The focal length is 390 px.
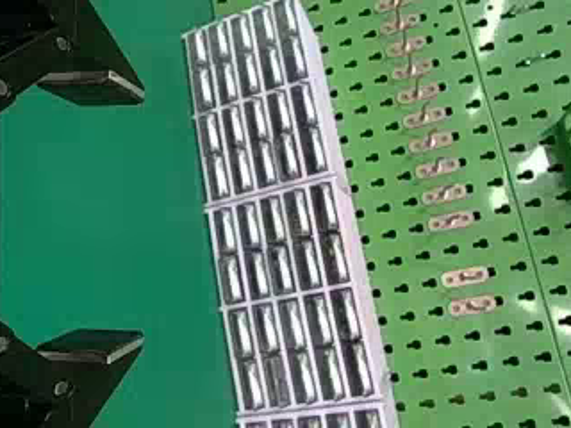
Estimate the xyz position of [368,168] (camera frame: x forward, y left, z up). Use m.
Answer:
(0.726, -0.159, 0.087)

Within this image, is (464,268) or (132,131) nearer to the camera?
(132,131)

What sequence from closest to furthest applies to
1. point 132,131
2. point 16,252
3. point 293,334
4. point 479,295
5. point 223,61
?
point 16,252
point 132,131
point 293,334
point 479,295
point 223,61

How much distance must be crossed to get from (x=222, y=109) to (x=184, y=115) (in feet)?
0.204

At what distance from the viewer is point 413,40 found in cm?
72.8

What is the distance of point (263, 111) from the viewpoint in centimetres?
64.1

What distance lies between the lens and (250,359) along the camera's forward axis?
0.593 m

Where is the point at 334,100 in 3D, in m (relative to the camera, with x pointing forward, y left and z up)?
(0.766, -0.099, 0.226)

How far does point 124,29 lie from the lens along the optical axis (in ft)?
1.825

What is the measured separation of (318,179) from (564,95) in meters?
0.459

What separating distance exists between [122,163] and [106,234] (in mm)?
100

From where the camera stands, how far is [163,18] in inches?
26.30

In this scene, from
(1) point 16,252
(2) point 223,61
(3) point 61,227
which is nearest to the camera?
(1) point 16,252

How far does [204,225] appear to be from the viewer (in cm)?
64.1

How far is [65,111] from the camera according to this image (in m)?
0.423

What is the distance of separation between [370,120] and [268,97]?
214 millimetres

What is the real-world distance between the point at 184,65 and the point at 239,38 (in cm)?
11.2

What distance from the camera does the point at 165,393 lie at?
0.459 meters

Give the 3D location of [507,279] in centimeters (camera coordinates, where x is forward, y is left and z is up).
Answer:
(62.2, -37.7, -11.1)

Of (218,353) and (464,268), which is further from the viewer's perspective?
(464,268)

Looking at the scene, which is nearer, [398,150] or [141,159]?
[141,159]

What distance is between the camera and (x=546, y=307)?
0.597m

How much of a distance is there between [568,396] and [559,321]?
0.384 ft
